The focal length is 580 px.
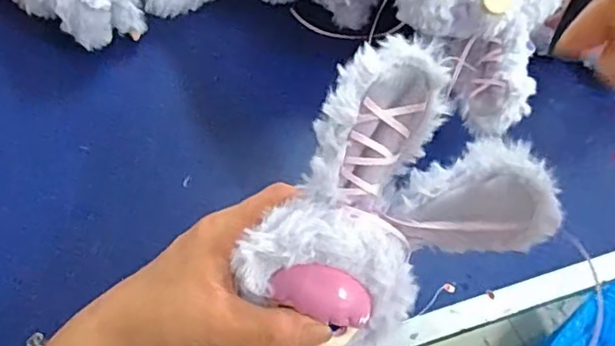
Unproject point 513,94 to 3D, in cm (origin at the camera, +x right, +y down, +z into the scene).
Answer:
(15.1, -5.7, 45.0)

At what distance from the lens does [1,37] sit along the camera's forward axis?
510 mm

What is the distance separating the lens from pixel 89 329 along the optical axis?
1.012ft

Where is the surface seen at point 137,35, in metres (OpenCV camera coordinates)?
(-0.152, -0.122, 0.516)

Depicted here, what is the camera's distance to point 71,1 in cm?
46.1

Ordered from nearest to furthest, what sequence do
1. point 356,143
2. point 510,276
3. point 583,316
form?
point 356,143
point 510,276
point 583,316

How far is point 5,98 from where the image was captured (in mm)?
479

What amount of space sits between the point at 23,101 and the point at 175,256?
26.1 cm

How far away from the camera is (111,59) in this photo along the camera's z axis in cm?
50.7

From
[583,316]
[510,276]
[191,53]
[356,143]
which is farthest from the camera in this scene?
[583,316]

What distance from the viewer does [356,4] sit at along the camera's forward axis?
537 mm

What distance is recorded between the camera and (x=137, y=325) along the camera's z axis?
0.992 feet

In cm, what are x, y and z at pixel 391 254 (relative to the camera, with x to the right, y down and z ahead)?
(4.1, 4.1, 29.4)

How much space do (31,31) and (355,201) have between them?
376 mm

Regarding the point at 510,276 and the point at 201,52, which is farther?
the point at 201,52

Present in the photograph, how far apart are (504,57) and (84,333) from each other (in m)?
0.352

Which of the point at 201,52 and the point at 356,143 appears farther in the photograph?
the point at 201,52

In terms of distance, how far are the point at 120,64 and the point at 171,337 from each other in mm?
290

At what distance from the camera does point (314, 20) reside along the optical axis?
21.83 inches

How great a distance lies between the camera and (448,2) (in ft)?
1.430

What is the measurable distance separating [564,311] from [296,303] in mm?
845

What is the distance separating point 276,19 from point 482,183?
0.326 m

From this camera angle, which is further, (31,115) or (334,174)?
(31,115)
